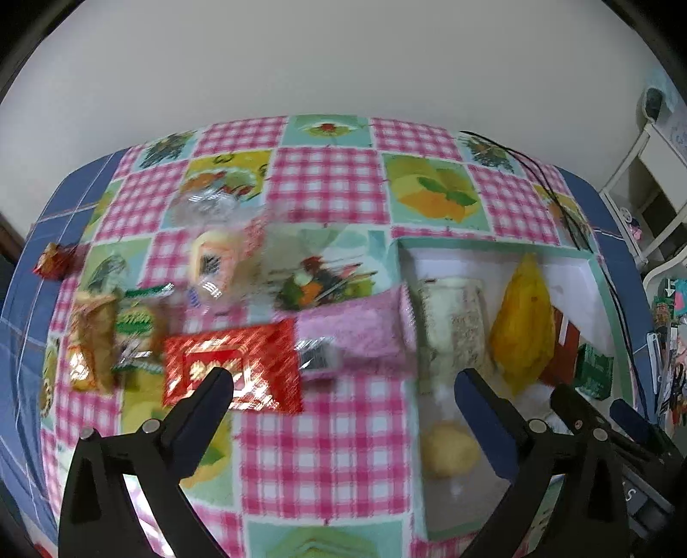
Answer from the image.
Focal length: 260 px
- Depth estimate for the point at column 296, row 116, please. Give it in cm. Just the number.
= 31.7
- So how far away from us is the point at column 326, row 287 in this picture? Give it in cm. Just the number.
= 21.4
- What's the straight distance from the counter near column 326, row 455 over to the point at column 326, row 287? Give it in cm. Just the number.
= 13.0
- depth from camera for the counter near column 326, row 455
Give it in cm. Just the number.
= 15.9
- camera to the point at column 244, row 101 distance pls
Give it in cm. Just the number.
= 29.2
- Which has the larger depth value, the point at column 411, row 374 or the point at column 142, row 189?
= point at column 142, row 189
- Find the real distance, not the image one, between the point at column 244, row 101 and the point at column 142, row 189. Give it in cm. Just the number.
= 19.2
- Please compare the point at column 274, row 498 and the point at column 246, row 168 and say which is nearer to the camera.
= point at column 274, row 498
